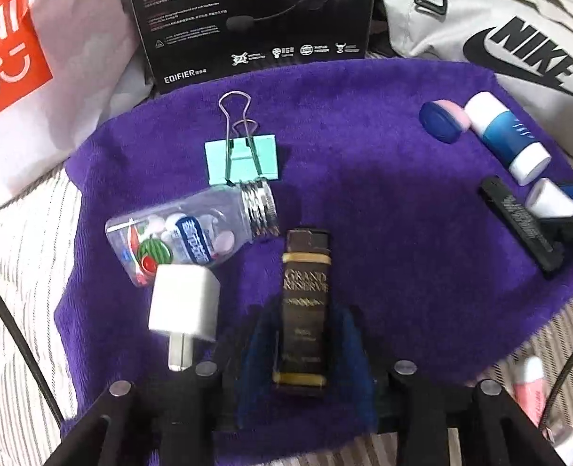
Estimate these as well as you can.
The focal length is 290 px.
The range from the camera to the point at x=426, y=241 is 0.15 m.
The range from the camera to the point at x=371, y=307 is 0.13 m.
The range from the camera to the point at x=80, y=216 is 0.13 m.
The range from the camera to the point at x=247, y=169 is 0.17 m.
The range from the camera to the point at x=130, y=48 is 0.18 m.
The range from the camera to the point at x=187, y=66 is 0.22 m.
